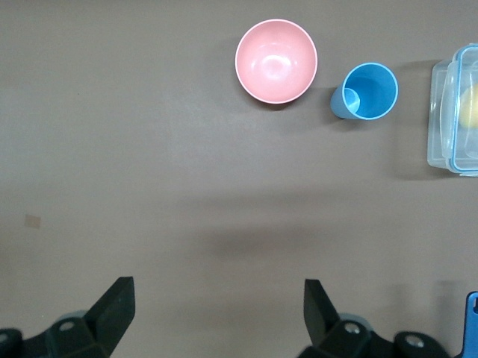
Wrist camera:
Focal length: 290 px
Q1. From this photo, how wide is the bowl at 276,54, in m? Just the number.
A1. 0.135

